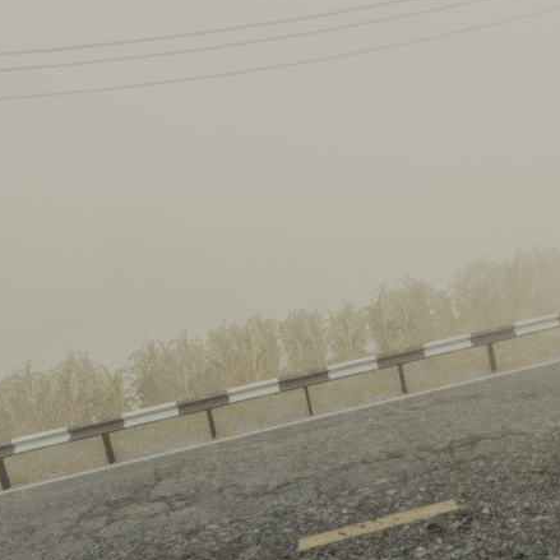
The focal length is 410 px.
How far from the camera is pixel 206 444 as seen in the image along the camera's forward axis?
25.7 feet

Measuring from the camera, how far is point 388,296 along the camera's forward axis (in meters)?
13.6

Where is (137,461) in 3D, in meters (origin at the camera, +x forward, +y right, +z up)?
(7.85, -2.63, -3.42)

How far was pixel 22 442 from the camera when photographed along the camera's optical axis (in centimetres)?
809

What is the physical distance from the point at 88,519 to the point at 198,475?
1.53m

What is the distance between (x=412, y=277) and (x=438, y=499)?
33.5 m

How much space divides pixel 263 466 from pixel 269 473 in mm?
329

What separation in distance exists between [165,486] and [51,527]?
59.7 inches

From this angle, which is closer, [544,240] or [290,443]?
[290,443]

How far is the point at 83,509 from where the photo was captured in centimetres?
631

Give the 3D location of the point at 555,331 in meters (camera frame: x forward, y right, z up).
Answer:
(9.92, 7.27, -1.36)

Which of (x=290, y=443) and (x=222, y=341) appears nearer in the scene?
(x=290, y=443)

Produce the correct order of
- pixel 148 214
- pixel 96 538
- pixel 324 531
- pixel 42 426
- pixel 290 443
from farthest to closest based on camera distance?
pixel 148 214 → pixel 42 426 → pixel 290 443 → pixel 96 538 → pixel 324 531

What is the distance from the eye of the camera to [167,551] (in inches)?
185

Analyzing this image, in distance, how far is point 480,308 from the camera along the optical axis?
483 inches

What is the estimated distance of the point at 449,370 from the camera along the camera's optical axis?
354 inches

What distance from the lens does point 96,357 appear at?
2940 centimetres

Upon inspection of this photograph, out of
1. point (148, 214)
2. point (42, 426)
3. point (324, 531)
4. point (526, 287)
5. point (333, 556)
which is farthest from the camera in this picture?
point (148, 214)

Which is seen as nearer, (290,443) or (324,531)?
(324,531)

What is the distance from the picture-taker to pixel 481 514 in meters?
3.89

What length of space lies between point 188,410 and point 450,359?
20.5 ft
